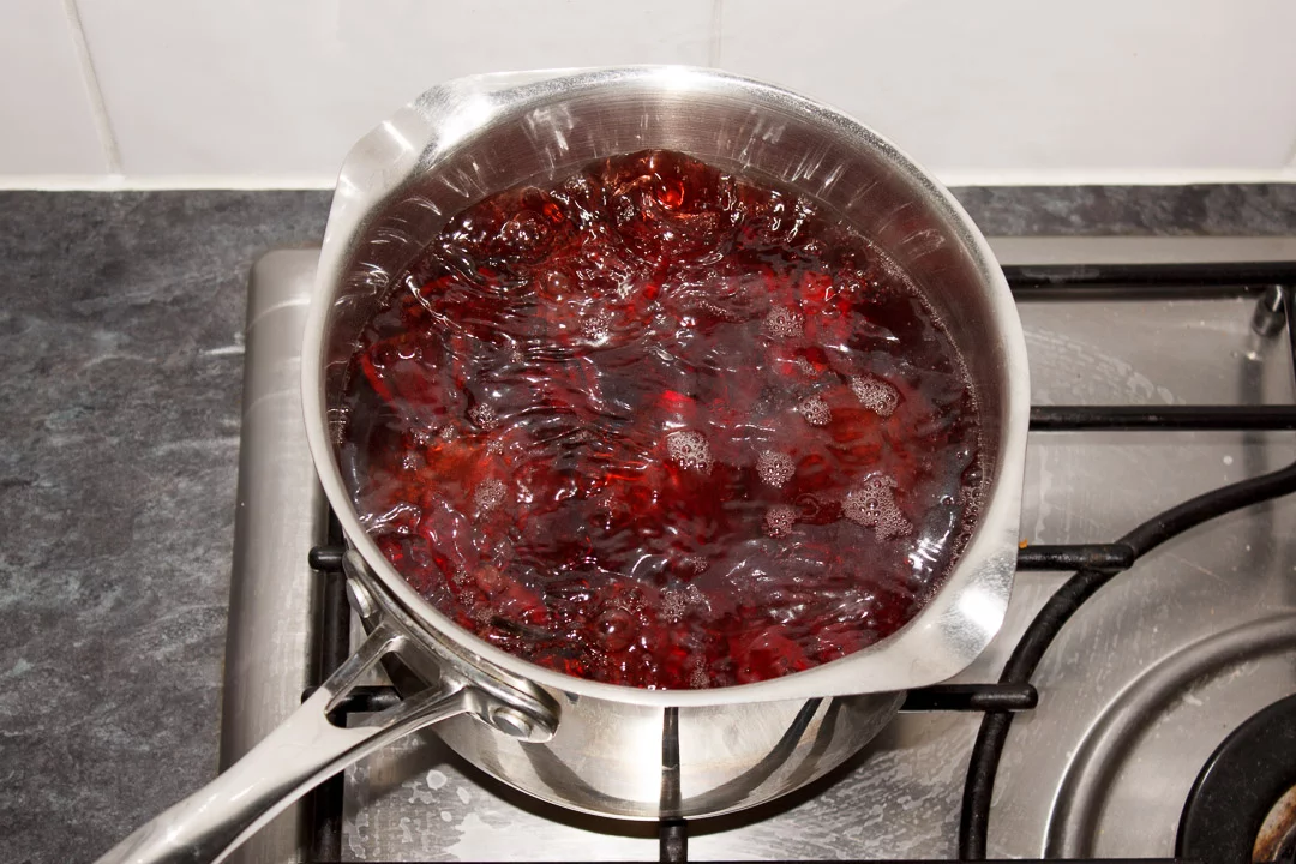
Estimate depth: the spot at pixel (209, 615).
567 mm.

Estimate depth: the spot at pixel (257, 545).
551 mm.

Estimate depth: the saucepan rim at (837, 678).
421 mm.

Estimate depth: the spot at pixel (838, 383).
509 mm.

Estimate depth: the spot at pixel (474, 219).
525 mm.

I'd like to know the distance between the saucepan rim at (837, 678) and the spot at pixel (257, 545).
209 mm.

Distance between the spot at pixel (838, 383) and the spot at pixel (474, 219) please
115 mm.

